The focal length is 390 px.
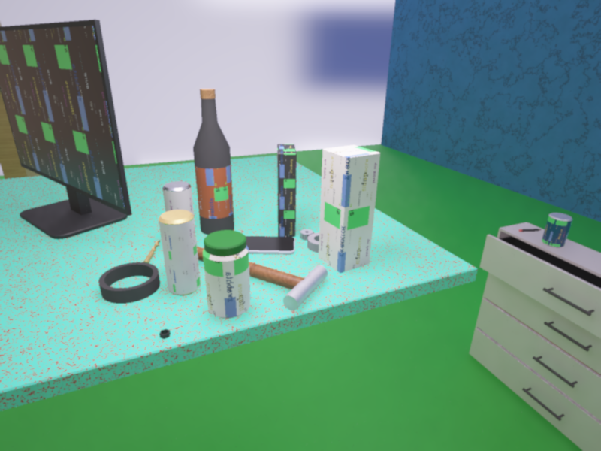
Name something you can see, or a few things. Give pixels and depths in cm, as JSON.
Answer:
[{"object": "box", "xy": [286, 189], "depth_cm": 81.3}, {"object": "hammer", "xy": [286, 281], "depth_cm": 65.2}, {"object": "can", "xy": [179, 252], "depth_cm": 60.6}]

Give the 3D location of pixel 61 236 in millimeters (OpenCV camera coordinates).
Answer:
(-503, 23, 823)

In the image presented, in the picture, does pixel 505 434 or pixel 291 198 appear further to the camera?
pixel 505 434

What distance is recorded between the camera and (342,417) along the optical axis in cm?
149.3

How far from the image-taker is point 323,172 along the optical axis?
2.283ft

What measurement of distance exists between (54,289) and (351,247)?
511mm

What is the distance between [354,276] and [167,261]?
321 millimetres

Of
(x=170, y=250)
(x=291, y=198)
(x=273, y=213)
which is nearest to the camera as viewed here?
(x=170, y=250)

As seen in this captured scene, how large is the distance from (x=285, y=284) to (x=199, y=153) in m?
0.330

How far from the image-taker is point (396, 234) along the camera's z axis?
34.47 inches

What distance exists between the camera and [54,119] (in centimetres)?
82.6

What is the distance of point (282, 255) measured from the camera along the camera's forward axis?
777 mm

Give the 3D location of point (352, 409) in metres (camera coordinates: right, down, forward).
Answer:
(0.205, 0.720, 1.529)

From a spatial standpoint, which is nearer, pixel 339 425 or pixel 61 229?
pixel 61 229

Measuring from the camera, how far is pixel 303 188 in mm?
1171

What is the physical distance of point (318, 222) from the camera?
0.931m

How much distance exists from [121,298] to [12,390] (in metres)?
0.183

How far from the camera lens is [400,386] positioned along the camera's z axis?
163.8 cm
